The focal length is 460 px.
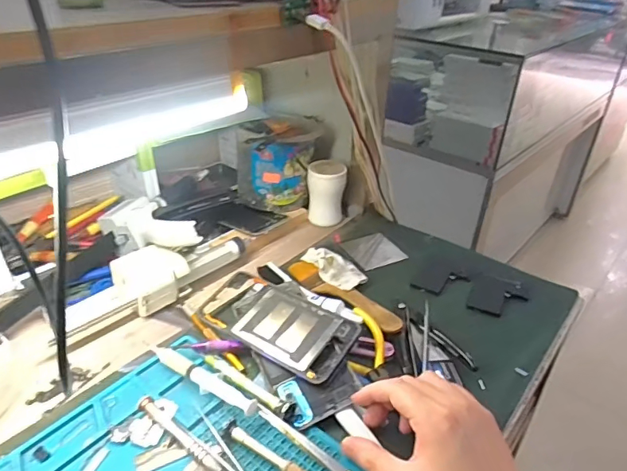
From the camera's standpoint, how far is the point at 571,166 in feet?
6.665

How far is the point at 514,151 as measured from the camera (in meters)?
1.201

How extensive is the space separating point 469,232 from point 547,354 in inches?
33.21

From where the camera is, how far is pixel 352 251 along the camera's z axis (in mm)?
617

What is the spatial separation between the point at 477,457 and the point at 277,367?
18.4 cm

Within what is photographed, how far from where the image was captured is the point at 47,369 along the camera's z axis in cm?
43.6

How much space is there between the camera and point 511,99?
3.522 ft

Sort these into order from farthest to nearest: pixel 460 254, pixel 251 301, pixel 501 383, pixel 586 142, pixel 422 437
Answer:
1. pixel 586 142
2. pixel 460 254
3. pixel 251 301
4. pixel 501 383
5. pixel 422 437

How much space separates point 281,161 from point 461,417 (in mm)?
399

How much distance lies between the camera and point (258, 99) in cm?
70.1

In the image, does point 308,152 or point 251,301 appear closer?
point 251,301

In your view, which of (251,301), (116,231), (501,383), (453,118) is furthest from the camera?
(453,118)

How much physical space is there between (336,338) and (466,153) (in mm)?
908

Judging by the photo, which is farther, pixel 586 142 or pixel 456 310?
pixel 586 142

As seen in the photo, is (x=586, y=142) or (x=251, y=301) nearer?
(x=251, y=301)

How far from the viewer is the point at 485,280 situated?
1.832ft

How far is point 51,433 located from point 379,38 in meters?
0.522

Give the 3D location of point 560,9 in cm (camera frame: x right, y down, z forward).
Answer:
(98.0, -89.8, 183.6)

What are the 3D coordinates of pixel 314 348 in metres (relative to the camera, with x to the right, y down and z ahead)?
(0.001, 0.105, 0.430)

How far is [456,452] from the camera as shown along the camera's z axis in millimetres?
320

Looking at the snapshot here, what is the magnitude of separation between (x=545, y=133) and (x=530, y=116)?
19.7 cm

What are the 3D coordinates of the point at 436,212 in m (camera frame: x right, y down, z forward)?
(0.352, -0.067, 1.326)

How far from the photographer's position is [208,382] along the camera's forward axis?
0.407 m
